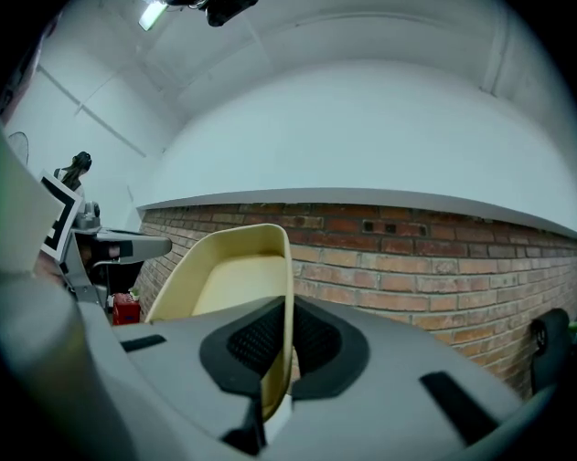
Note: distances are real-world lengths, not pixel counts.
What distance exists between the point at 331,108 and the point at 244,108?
694 millimetres

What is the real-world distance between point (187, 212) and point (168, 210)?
383mm

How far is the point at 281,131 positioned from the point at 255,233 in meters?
0.553

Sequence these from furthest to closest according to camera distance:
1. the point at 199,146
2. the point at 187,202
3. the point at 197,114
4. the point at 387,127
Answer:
the point at 197,114, the point at 199,146, the point at 187,202, the point at 387,127

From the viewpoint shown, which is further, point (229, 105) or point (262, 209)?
point (229, 105)

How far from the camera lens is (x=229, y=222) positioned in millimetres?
633

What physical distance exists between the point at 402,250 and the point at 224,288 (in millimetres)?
476

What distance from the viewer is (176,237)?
776mm

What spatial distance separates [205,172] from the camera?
0.618 meters

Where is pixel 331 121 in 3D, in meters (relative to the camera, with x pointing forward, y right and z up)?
(0.441, 0.168, 0.424)

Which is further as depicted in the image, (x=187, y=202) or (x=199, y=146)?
(x=199, y=146)

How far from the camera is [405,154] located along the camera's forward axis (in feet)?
1.000

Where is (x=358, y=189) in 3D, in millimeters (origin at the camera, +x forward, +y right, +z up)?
(332, 185, 108)

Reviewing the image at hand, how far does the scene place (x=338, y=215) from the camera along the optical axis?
18.17 inches

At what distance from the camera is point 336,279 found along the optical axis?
0.399m

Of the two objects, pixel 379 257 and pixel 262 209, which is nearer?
pixel 379 257

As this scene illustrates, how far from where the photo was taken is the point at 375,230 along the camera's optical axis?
1.325 feet

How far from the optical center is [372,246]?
1.288ft

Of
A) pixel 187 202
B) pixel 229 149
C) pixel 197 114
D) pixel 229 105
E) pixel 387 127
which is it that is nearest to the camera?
pixel 387 127

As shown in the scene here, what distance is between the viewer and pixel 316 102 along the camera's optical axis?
0.522m

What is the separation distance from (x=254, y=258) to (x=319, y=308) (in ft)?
0.361

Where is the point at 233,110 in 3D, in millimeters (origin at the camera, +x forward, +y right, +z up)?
(850, -441, 973)

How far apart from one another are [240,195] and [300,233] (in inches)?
10.50
